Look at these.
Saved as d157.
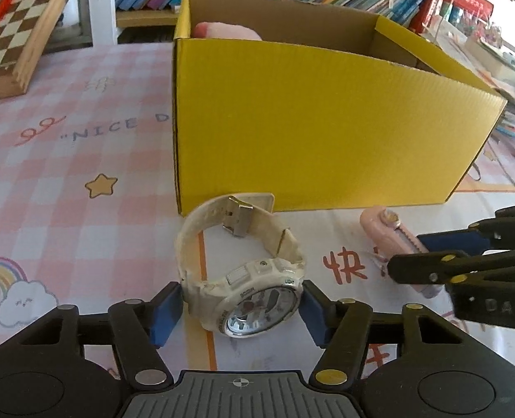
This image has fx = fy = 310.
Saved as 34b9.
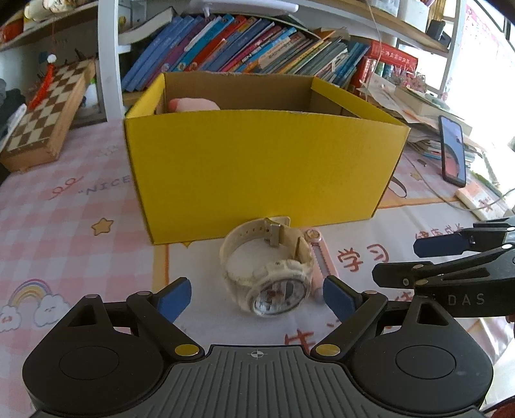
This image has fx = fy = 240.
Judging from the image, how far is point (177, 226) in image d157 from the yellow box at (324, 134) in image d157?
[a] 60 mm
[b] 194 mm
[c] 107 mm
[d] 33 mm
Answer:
[c] 107 mm
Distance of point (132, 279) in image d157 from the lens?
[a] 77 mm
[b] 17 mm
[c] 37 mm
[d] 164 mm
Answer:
[d] 164 mm
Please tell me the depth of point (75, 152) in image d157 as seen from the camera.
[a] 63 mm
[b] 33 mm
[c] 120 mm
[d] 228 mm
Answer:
[d] 228 mm
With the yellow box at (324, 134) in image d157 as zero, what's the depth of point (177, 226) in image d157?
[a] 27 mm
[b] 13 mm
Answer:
[a] 27 mm
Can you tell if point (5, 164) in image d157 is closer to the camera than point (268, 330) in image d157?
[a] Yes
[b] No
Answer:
[b] No
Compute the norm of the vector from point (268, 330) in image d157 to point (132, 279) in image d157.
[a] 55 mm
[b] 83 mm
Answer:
[b] 83 mm
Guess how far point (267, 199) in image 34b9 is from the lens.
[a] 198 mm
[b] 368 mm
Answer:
[a] 198 mm
